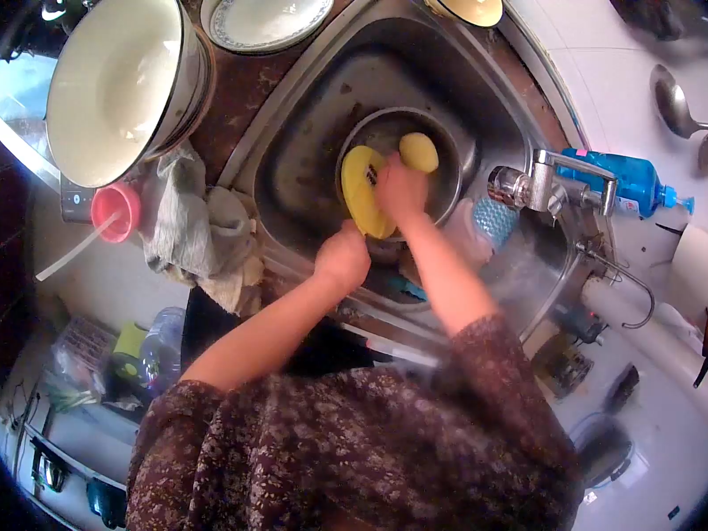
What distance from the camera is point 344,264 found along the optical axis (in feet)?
1.071

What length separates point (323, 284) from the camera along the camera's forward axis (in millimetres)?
302

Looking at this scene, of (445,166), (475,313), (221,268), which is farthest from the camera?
(445,166)

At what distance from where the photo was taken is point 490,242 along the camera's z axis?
1.406ft

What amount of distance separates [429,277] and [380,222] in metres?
0.138

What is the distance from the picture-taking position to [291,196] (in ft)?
1.504

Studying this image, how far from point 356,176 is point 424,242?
0.469 ft

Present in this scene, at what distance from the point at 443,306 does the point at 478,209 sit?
0.705 feet

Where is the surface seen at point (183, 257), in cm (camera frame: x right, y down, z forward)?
(-18.0, -0.6, 24.7)

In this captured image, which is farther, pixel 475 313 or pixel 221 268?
pixel 475 313

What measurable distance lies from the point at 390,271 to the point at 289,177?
0.823ft

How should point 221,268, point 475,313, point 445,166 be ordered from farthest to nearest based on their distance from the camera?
1. point 445,166
2. point 475,313
3. point 221,268

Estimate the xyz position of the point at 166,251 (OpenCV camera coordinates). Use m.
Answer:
(-0.199, -0.012, 0.238)

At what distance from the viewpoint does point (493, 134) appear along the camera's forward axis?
0.477 m

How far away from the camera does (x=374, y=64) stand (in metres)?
0.414

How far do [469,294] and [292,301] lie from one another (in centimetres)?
22.1

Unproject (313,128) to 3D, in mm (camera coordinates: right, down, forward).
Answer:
(-73, -240, 435)

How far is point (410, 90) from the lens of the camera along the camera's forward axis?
0.449m

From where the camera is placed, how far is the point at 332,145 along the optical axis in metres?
0.469

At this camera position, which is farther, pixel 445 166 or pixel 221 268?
pixel 445 166

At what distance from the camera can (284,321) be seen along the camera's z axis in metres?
0.261

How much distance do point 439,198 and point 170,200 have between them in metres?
0.452
